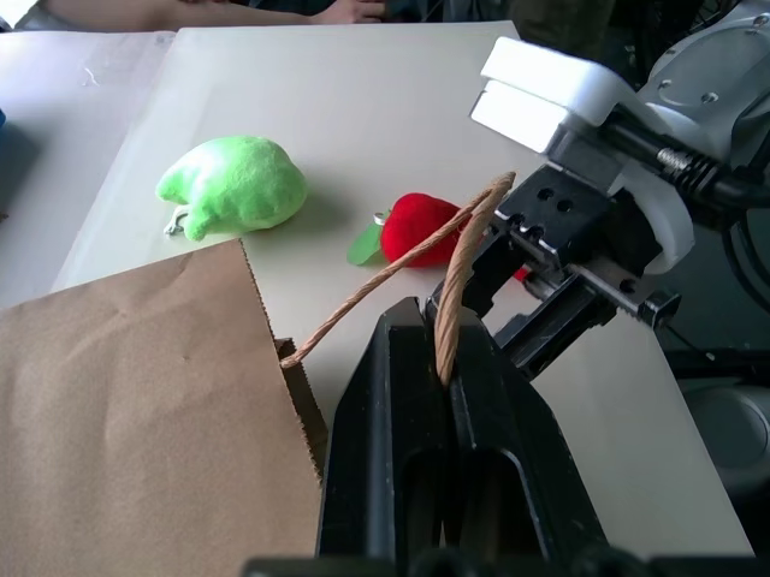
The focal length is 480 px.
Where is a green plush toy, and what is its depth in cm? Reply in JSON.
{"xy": [236, 183], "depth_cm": 29.0}
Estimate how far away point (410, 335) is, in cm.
7.6
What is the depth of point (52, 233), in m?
0.336
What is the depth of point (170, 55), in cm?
50.1
